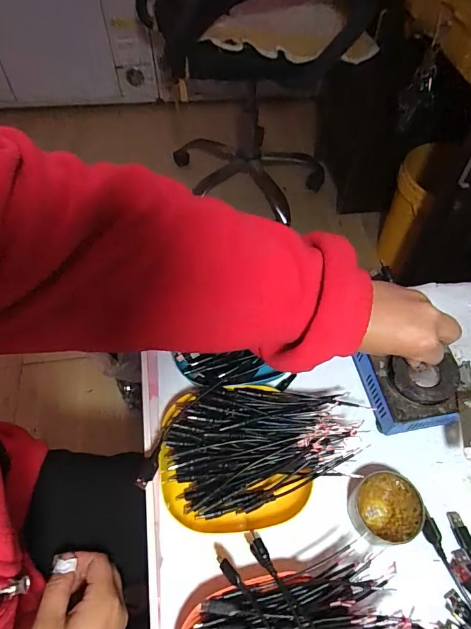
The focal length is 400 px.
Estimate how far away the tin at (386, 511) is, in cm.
38.3
